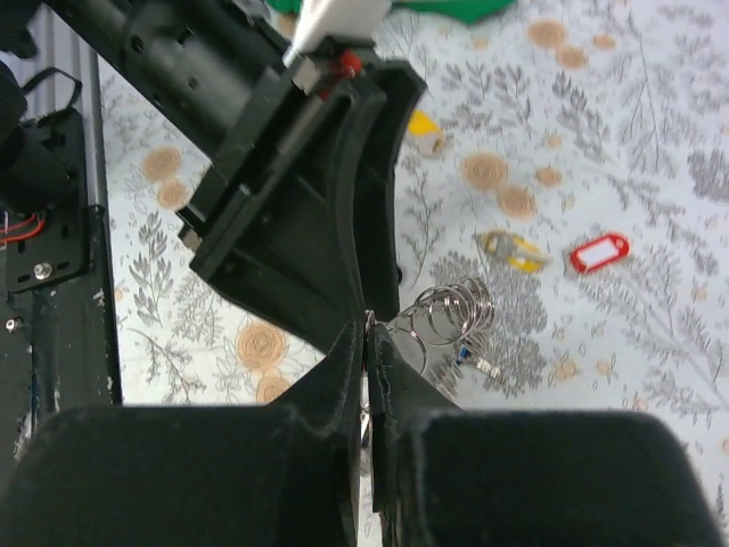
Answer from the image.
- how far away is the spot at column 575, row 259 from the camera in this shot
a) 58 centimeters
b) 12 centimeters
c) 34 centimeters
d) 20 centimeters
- c)
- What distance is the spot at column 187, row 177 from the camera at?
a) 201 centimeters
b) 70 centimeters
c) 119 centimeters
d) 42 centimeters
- d)
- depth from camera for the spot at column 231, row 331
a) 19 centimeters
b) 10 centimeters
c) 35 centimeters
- c)
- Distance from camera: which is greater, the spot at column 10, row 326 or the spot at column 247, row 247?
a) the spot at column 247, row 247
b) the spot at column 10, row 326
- b)
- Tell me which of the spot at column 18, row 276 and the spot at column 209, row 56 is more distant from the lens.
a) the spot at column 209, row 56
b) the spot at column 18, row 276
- b)
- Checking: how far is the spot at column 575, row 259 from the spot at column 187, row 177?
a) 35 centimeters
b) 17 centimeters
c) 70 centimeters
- a)
